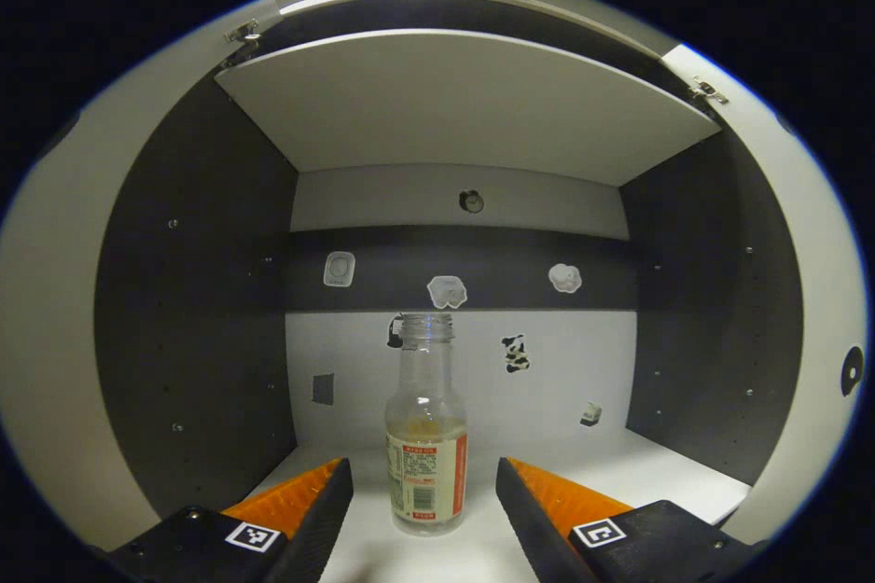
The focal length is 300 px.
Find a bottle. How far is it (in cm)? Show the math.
Pixel: (425, 426)
Edge pixels: (385, 426), (465, 421)
Size in pixels = √((465 - 385)² + (426 - 421)²) = 80 px
True size ≈ 5.5 cm
Distance from the camera = focal length · true size / size in pixels = 300 · 5.5 / 80 = 20.6 cm
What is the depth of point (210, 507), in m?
0.152
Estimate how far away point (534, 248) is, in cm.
34.3
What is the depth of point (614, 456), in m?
0.292
